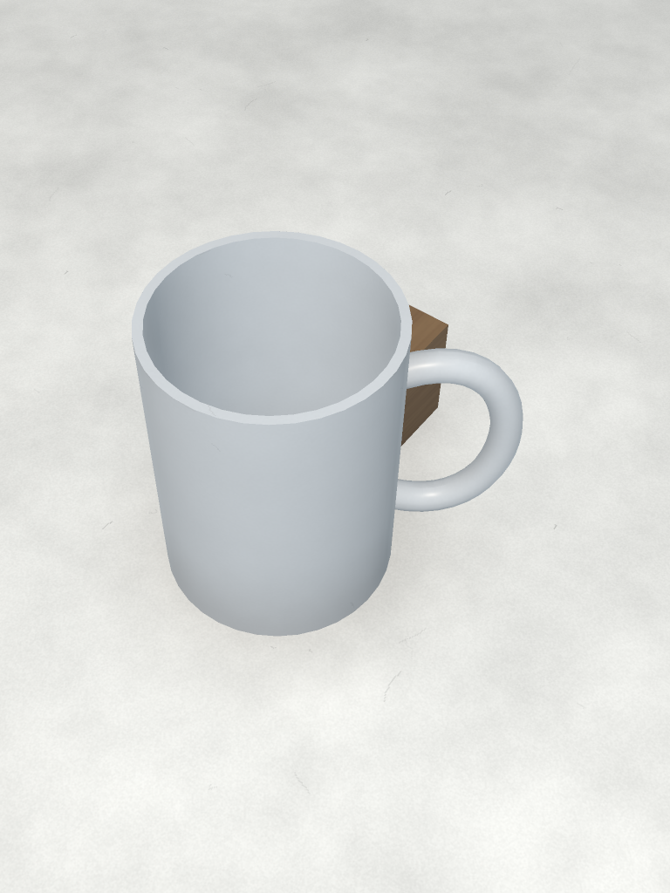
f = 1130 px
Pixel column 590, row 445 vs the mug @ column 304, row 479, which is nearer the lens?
mug @ column 304, row 479
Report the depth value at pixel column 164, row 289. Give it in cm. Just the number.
32.0
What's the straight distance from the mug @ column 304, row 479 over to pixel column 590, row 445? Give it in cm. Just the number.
15.3
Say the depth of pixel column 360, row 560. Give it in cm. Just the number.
34.7
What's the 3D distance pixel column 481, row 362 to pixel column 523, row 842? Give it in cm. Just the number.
13.6
